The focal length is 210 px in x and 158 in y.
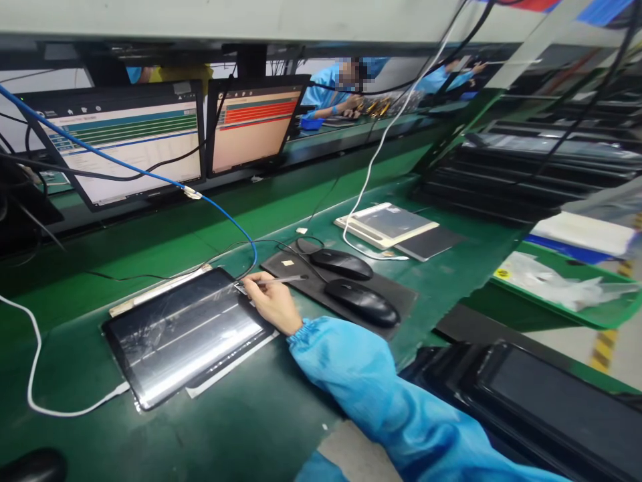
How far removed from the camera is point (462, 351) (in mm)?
673

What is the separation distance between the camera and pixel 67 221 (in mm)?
316

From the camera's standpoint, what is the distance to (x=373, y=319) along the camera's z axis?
438 millimetres

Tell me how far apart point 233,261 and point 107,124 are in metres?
0.467

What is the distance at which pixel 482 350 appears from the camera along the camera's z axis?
2.160 feet

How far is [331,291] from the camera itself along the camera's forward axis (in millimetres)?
444

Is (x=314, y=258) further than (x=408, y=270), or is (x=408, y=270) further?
(x=408, y=270)

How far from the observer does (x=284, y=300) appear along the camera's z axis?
0.329m

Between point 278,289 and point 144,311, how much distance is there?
240 mm

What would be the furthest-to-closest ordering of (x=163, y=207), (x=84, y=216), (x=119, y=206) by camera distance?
(x=163, y=207) → (x=119, y=206) → (x=84, y=216)

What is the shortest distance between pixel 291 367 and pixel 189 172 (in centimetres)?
63.5

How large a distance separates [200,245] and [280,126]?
2.059 ft

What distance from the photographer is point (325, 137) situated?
1985mm

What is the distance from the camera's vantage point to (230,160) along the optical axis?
0.664 m

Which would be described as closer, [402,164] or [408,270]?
[408,270]

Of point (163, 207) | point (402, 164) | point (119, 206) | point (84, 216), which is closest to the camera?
point (84, 216)

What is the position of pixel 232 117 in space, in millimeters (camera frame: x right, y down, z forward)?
(-214, -455, 553)

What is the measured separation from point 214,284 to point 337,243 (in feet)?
1.117

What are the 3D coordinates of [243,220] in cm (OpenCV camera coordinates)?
(-19.6, -7.9, 59.0)

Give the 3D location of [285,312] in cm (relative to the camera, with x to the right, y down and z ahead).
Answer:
(-4.4, 13.5, 32.1)

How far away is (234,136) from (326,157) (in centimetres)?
58.4

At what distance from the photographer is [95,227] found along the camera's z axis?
36.8 cm
